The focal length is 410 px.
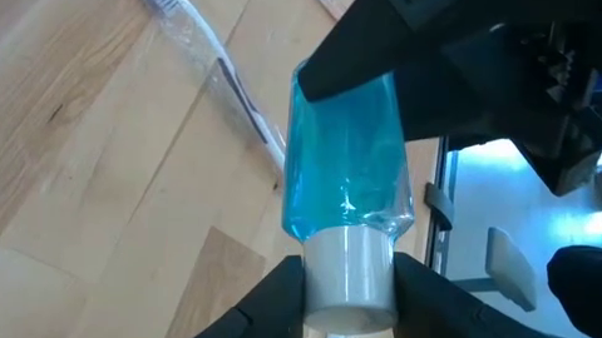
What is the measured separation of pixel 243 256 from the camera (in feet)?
0.82

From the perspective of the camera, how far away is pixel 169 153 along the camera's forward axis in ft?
0.76

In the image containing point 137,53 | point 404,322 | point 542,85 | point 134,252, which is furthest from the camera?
point 137,53

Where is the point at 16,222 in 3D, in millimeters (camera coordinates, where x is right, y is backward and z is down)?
(-121, -173, 23)

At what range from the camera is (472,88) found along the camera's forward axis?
0.459ft

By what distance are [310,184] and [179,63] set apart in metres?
0.17

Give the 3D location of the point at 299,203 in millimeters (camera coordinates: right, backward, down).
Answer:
(0, -108, 9)

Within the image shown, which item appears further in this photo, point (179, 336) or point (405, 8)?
point (179, 336)

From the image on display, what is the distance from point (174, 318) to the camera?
0.21m

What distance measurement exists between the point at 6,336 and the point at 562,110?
0.733 feet

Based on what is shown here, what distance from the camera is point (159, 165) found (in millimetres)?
226

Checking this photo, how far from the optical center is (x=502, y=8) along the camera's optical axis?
10.0cm

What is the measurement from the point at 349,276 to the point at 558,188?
12.6cm

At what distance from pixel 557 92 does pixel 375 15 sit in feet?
0.24

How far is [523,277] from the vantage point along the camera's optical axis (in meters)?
0.81

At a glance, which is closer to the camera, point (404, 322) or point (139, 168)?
point (404, 322)

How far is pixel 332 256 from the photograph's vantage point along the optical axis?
91 millimetres

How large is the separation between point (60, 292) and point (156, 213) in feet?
0.19

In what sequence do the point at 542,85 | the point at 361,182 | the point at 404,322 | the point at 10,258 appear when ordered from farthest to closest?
the point at 10,258, the point at 542,85, the point at 361,182, the point at 404,322

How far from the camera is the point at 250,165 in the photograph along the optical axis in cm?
27.1

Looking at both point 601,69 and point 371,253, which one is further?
point 601,69

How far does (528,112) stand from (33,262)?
20.3 cm

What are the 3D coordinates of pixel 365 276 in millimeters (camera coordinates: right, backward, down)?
(14, -88, 24)
